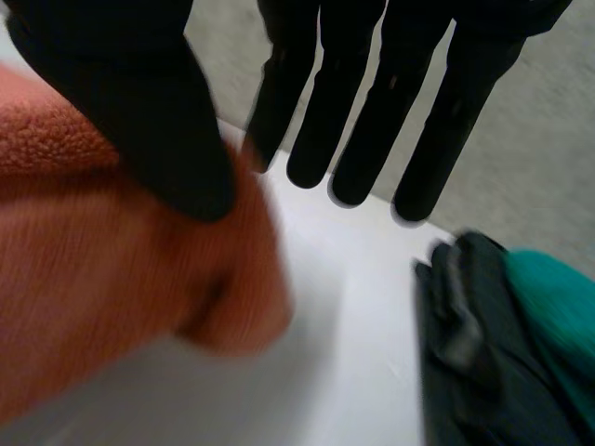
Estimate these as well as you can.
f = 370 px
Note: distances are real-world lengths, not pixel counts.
> Tell me how far it is between the point at [488, 134] and the point at [594, 174]. Tell me briefly.
Close to 15.4 cm.
> Is the point at [488, 134] at less than 30 cm from the camera?
nope
> Does the point at [509, 230] lie farther from the camera than the point at [572, 278]?
yep
> In this picture, how far from the camera is the point at [409, 328]? Tell me briefly.
About 27.6 cm from the camera.
> please estimate depth for the point at [594, 174]
Answer in a sentence.
It's roughly 50.0 cm from the lens.
> How far from the point at [409, 328] is the point at [572, 278]? Tell me briefly.
Approximately 11.4 cm.
> distance from camera to the point at [338, 226]? Tell me briefly.
Approximately 39.5 cm.
> How far is the point at [338, 226] to the point at [509, 230]? Tell me briefly.
Roughly 31.9 cm in a straight line.
